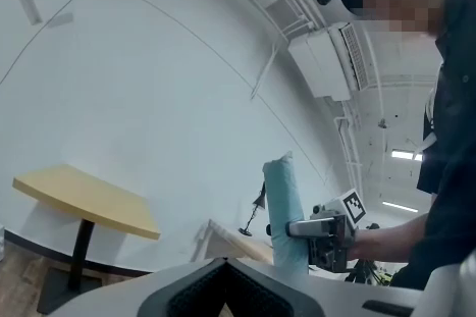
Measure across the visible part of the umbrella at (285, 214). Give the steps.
Physical size ≈ 6.0 cm
Edges: (269, 217), (302, 212)
Apparent size = √((302 - 269)² + (217 - 212)²) = 33 px
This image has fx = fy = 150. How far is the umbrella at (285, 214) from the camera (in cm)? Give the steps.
Distance from the camera = focal length · physical size / apparent size = 150 · 6.0 / 33 = 27.3 cm
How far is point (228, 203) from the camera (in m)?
1.576
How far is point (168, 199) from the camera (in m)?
1.214
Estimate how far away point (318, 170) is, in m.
2.707
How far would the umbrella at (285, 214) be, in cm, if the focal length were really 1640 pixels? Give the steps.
Distance from the camera = focal length · physical size / apparent size = 1640 · 6.0 / 33 = 298.2 cm
